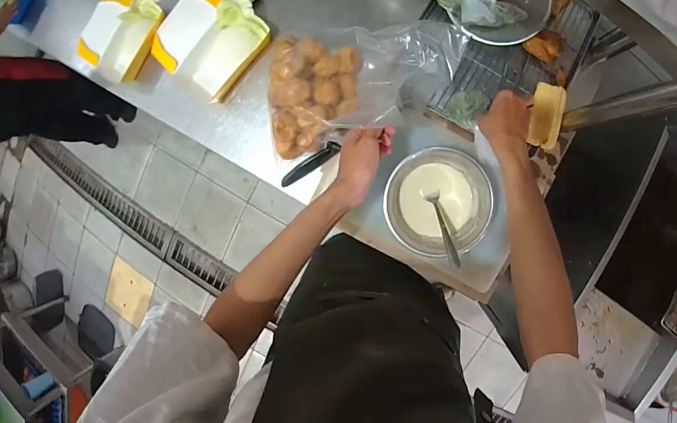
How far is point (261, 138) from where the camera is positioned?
2.160 ft

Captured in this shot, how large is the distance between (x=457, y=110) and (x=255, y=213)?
117.3 centimetres

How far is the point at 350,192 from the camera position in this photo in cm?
48.4

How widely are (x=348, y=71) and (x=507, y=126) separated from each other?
286 millimetres

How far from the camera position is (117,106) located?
1605mm

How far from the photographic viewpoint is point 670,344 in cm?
60.7

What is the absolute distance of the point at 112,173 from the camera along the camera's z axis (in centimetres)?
172.9

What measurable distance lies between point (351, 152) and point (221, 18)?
1.350 feet

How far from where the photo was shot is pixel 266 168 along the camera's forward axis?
0.67m

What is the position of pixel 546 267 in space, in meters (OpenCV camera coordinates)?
(0.244, 0.063, 0.381)

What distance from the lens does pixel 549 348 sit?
335 millimetres

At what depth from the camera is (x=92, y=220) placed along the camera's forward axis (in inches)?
67.54

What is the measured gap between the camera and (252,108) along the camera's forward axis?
25.58 inches

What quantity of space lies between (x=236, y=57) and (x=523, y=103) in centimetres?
51.8

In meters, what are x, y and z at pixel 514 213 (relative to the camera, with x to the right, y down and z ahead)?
(0.220, -0.001, 0.427)

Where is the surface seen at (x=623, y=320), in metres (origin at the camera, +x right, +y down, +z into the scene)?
(0.663, 0.246, 0.647)

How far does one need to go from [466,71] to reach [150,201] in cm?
164.4
